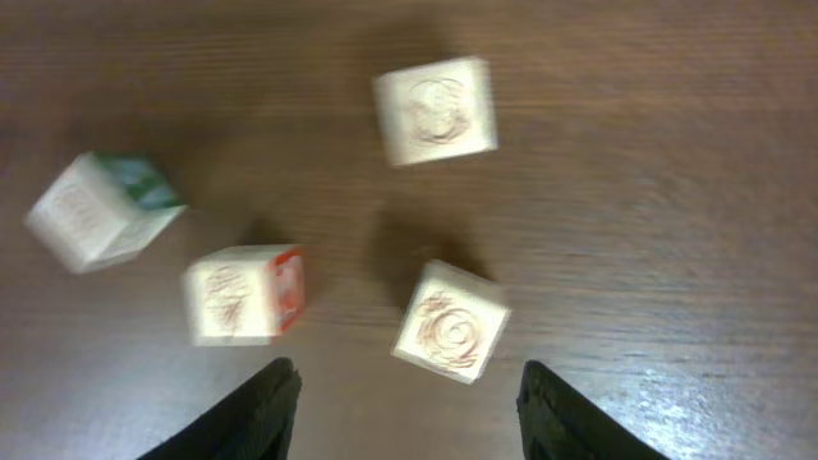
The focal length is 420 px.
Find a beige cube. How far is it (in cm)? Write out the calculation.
Position in the image: (458, 313)
Opposite edges: (410, 306), (496, 339)
Size in pixels = sqrt((496 - 410)**2 + (339 - 306)**2) = 92 px
Real size ~ 3.2 cm
Distance = focal length * real size / size in pixels = 420 * 3.2 / 92 = 14.6 cm
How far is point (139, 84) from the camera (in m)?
0.176
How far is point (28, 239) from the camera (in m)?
0.192
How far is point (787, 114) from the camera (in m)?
0.151
